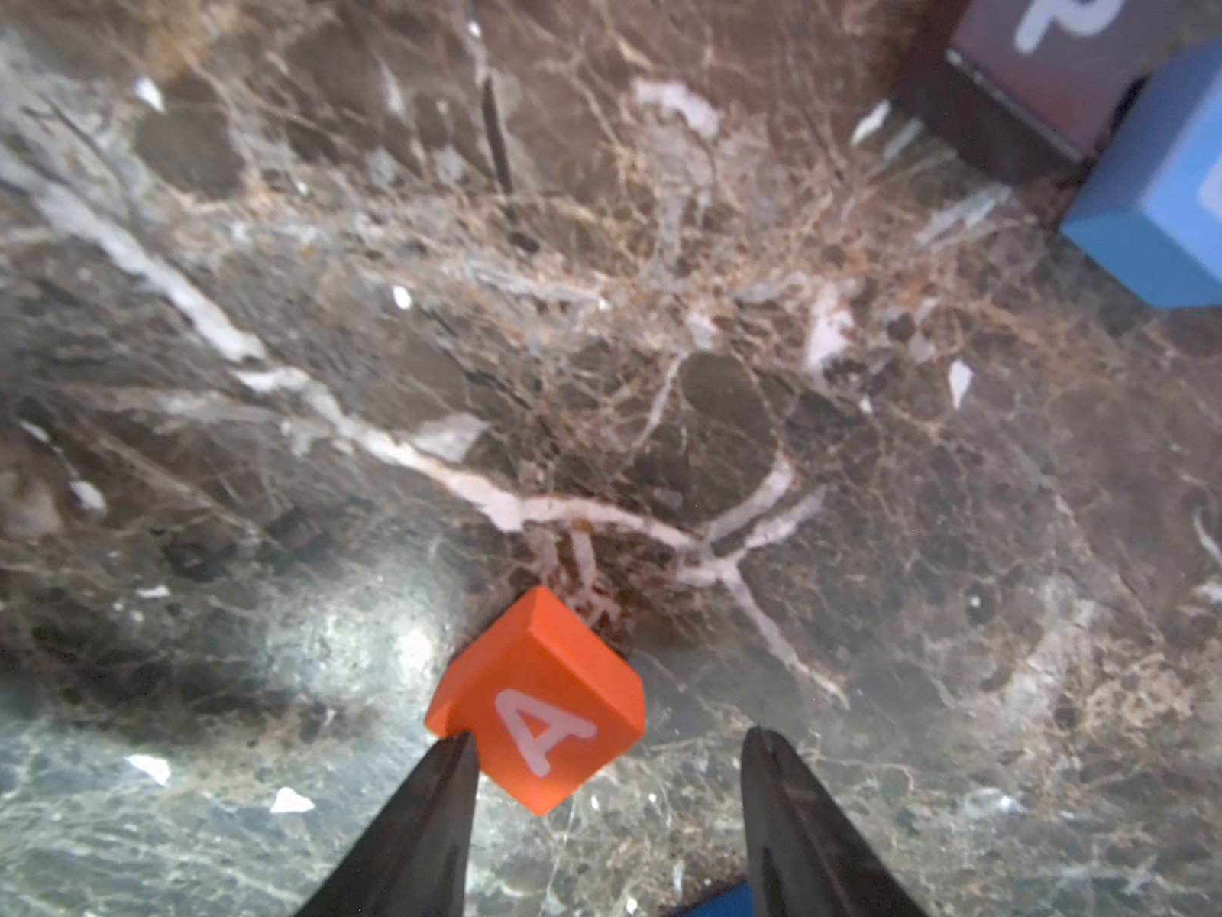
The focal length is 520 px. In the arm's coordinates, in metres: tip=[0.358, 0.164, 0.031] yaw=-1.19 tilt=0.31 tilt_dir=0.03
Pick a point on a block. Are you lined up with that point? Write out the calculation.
Block: at (538, 698)
Where the gripper would land: (603, 757)
Offset right in the image ≈ -0.011 m
Offset up in the image ≈ 0.012 m
Image right, in the arm's axes = (cos(yaw), sin(yaw)) = (cos(-1.19), sin(-1.19)) = (0.372, -0.928)
Image up, in the arm's axes = (-sin(yaw), cos(yaw)) = (0.928, 0.372)
Move = offset right × image right + offset up × image up = -0.011 × (0.372, -0.928) + 0.012 × (0.928, 0.372) = (0.007, 0.015) m
New position = tip + move = (0.358, 0.164) + (0.007, 0.015) = (0.365, 0.179) m
Distance to move = √(0.007² + 0.015²) = 0.017 m
Lined up (within 0.02 m)? 0.017 < 0.02, so yes
